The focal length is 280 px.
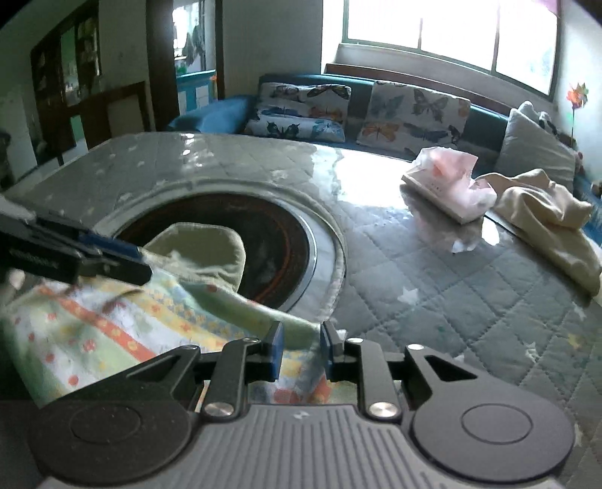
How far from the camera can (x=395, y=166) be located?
1.434 ft

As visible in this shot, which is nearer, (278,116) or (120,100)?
(278,116)

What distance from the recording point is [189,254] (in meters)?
0.24

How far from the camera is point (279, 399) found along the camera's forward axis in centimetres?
13.8

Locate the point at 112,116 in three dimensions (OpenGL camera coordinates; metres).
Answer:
(-2.045, 1.568, -2.229)

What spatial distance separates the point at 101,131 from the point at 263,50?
2.10m

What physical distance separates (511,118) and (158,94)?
2.91m

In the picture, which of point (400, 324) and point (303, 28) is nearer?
point (400, 324)

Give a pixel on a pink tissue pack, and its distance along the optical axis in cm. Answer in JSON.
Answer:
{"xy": [452, 184], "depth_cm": 30.7}

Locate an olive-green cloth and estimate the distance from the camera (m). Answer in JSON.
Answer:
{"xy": [203, 245], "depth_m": 0.246}

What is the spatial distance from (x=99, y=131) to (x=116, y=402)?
136.35 inches

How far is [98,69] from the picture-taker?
1.93 metres

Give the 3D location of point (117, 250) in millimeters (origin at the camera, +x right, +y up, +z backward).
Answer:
(-147, 8, -189)

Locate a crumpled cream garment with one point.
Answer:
(546, 211)

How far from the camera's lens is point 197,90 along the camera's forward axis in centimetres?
280.2

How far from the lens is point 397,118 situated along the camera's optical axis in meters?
1.43

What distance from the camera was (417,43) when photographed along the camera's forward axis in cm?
174.3

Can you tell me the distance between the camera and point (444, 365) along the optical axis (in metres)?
0.07

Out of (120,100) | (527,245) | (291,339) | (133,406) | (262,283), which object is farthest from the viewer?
(120,100)

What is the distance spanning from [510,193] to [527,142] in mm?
1496
